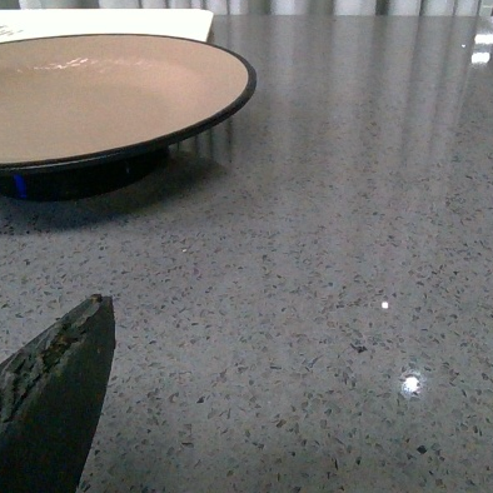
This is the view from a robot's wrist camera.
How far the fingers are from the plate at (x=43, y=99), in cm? 29.5 cm
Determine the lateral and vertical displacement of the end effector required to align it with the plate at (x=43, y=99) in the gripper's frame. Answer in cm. left: 15.9 cm; down: 3.9 cm
